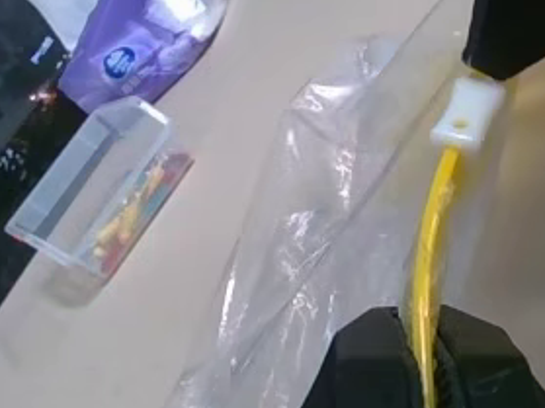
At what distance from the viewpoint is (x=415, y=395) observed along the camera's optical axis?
72 mm

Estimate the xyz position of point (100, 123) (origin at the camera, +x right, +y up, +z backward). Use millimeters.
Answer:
(-106, 49, -495)

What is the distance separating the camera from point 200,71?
581 millimetres

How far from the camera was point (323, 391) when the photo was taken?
76 mm

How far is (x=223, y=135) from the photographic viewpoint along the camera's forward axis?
435 millimetres

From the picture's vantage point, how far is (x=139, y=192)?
0.461 m

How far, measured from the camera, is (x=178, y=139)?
1.627 feet

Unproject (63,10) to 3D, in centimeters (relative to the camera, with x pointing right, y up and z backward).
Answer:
(-15.6, 14.5, -60.9)

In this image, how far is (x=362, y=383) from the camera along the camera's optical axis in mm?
74

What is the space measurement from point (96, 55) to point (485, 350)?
545 mm

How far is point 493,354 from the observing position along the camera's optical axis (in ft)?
0.254

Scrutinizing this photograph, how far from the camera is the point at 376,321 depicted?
0.298 feet

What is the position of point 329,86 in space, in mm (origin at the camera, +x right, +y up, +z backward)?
(19, 39, -265)
